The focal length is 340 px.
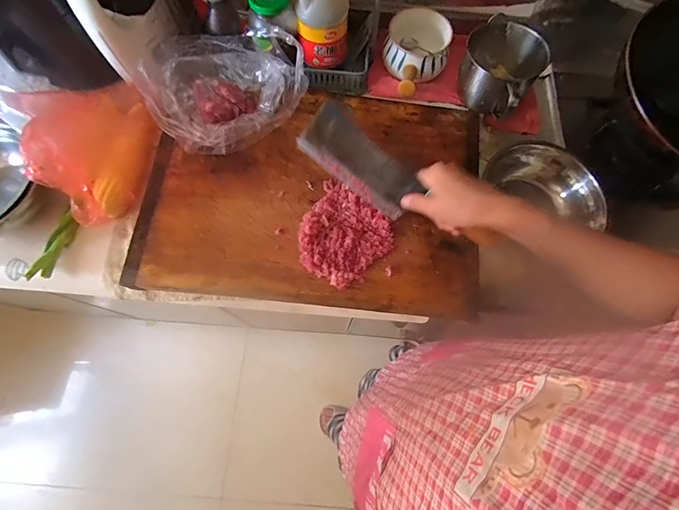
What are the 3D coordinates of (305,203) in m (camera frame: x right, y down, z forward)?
(-0.055, -0.084, 0.548)

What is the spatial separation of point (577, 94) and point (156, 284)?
33.71 inches

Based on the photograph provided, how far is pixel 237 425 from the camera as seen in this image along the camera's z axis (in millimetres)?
1191

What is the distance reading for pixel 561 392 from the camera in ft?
0.778

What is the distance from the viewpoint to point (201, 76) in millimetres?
590

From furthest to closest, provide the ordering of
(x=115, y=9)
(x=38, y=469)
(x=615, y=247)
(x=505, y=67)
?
(x=38, y=469) → (x=505, y=67) → (x=115, y=9) → (x=615, y=247)

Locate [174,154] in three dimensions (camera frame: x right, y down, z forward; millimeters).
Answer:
(-272, -166, 557)

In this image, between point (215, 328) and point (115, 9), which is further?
point (215, 328)

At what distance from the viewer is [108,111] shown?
20.56 inches

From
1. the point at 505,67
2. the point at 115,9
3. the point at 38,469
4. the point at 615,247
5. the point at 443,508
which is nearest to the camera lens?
the point at 443,508

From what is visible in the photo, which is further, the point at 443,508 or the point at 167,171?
the point at 167,171

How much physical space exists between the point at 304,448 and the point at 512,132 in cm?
114.9

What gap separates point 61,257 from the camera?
538 millimetres

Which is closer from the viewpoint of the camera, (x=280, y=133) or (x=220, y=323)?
(x=280, y=133)

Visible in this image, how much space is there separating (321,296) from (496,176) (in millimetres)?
368

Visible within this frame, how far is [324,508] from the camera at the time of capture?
1104 millimetres

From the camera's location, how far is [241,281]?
0.503 m

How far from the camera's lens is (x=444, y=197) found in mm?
362

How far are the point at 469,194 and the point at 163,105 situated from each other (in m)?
0.492

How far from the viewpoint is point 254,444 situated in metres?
1.183

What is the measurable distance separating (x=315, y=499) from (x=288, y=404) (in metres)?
0.305

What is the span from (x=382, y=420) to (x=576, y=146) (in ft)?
2.169

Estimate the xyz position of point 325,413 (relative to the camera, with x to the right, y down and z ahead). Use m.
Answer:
(-0.050, 0.552, 1.173)
